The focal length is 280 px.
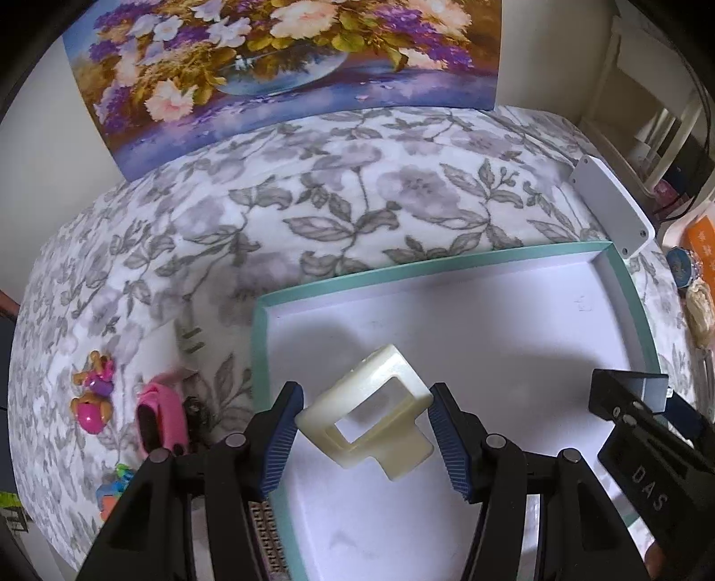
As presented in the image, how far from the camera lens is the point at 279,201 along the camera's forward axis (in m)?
0.225

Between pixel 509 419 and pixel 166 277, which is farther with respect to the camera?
pixel 166 277

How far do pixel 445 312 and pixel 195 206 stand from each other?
257 mm

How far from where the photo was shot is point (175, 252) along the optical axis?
0.216 meters

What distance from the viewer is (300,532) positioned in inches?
5.05

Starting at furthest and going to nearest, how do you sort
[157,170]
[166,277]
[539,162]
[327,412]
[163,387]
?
[157,170] > [539,162] > [166,277] > [163,387] > [327,412]

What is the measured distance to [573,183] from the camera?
0.218m

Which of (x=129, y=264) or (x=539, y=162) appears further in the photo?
(x=539, y=162)

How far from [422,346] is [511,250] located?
0.088m

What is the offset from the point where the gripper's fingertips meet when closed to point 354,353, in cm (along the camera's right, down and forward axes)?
(-0.4, -1.0, 4.1)

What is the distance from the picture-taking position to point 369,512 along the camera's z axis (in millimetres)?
135

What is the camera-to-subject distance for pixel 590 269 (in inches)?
7.08

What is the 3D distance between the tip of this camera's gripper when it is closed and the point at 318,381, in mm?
46

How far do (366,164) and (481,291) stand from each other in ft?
0.528

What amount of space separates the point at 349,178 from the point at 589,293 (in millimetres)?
237

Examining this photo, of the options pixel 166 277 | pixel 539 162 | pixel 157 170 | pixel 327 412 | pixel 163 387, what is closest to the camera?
pixel 327 412

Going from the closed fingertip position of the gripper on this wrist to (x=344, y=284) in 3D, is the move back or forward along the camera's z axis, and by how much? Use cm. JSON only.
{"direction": "forward", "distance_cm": 3.4}

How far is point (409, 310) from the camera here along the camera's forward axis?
0.178 metres

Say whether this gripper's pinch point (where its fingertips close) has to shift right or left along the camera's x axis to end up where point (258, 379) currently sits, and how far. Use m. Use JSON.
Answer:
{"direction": "left", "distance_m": 0.059}

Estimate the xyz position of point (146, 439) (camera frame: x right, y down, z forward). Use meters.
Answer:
(-0.142, 0.082, 0.125)

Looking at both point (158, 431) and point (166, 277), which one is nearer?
point (158, 431)

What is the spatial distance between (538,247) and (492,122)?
0.233 metres

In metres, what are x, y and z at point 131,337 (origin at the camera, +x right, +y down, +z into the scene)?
(-0.220, 0.022, 0.192)

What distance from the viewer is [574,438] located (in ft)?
0.444

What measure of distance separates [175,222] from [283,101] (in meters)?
0.202

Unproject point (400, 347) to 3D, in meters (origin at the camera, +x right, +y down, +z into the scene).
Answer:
(0.024, 0.021, 0.170)

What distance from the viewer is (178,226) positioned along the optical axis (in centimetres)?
21.8
